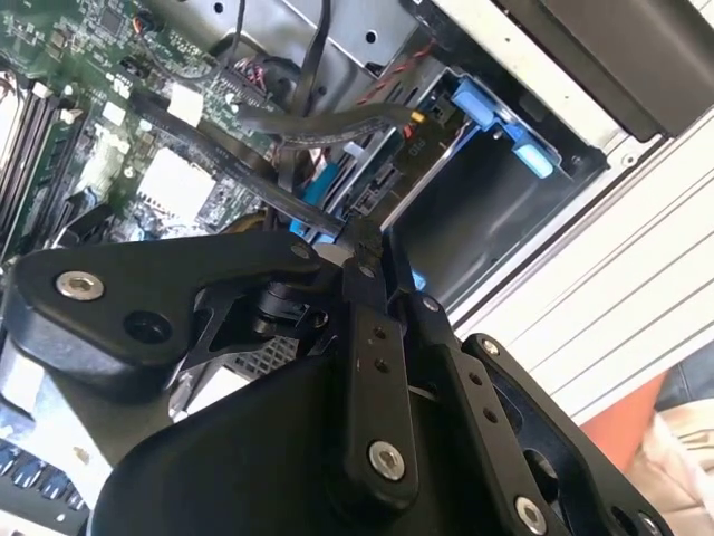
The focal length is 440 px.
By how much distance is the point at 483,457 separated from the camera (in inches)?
2.83

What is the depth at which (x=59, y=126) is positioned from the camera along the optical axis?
0.952ft

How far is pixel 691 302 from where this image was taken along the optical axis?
1.232 ft

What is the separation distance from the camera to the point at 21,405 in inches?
2.76

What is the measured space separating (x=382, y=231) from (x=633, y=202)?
281 millimetres

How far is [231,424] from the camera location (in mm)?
67

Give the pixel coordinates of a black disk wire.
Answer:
(241,169)

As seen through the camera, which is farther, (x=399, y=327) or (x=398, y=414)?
(x=399, y=327)

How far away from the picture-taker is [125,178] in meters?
0.327

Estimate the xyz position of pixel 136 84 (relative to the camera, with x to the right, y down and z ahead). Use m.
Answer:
(-0.147, -0.123, 0.294)

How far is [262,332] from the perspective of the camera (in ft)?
0.343

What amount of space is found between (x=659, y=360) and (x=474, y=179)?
0.961 feet

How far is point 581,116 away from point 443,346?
0.101 m

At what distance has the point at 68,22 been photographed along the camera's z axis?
0.914 feet

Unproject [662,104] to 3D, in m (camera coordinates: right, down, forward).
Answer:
(0.100, -0.053, 0.143)

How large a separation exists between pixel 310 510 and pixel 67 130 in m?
0.330

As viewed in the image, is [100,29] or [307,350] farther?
[100,29]

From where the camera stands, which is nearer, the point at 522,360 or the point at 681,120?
the point at 681,120
